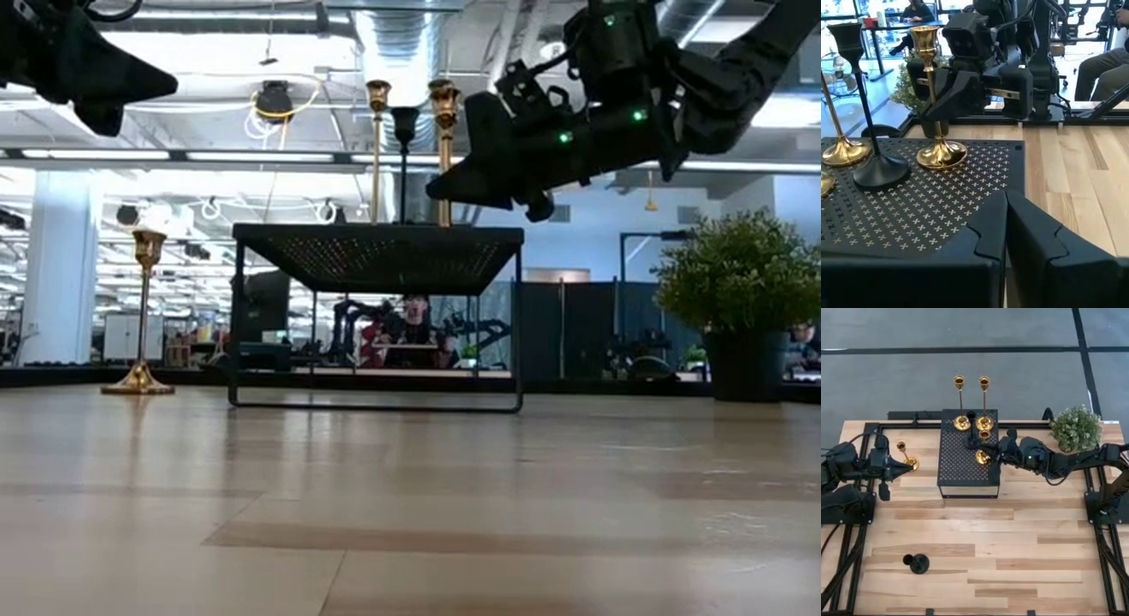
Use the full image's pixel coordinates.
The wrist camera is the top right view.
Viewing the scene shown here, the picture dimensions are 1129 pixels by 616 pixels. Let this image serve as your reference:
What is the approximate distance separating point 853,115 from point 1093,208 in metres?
3.501

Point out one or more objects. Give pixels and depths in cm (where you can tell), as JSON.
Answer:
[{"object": "short gold candlestick holder", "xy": [934, 94], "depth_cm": 37.0}, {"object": "black holder", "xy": [868, 120]}, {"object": "table", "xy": [1116, 188], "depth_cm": 52.6}]

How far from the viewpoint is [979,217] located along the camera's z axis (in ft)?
0.267

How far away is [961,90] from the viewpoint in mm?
357

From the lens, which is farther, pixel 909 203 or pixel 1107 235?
pixel 1107 235

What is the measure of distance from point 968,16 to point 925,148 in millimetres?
186

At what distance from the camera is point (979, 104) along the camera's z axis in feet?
1.231

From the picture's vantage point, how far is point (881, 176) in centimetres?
33.5

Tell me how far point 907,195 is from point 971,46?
0.200 meters

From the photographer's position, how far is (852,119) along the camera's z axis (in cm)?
336.9

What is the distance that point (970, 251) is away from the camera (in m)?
0.062

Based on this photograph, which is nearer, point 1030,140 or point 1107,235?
point 1107,235

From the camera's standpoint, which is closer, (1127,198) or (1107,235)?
(1107,235)

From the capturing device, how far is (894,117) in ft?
10.784

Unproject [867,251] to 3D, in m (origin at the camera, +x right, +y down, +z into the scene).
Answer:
(-0.098, 0.090, 0.253)

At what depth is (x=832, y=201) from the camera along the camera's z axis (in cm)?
32.3

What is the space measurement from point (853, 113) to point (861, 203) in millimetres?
3562

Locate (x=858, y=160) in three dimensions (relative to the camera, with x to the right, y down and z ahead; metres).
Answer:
(-0.163, 0.009, 0.392)
